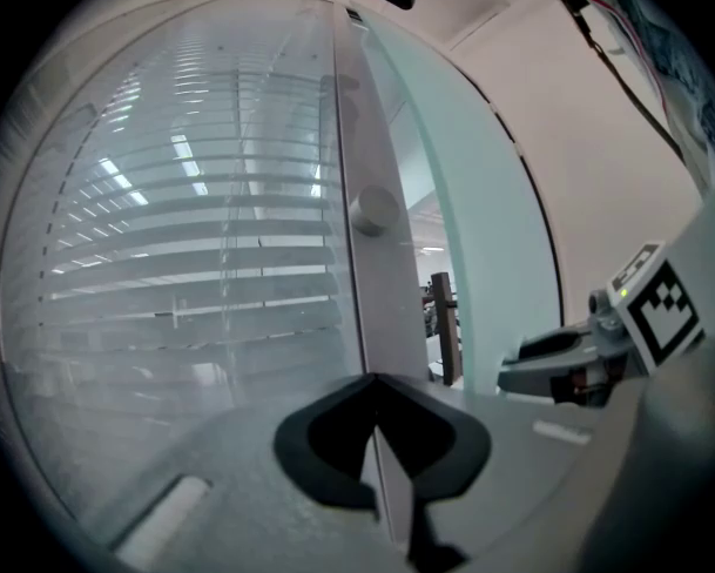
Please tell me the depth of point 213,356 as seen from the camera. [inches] 4.1 in
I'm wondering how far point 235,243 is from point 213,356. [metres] 0.084 m
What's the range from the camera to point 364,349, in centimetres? 11.2 cm
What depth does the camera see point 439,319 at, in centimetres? 161.8 cm
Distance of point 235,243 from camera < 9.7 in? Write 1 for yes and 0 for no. 1
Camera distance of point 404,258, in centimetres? 12.0 cm
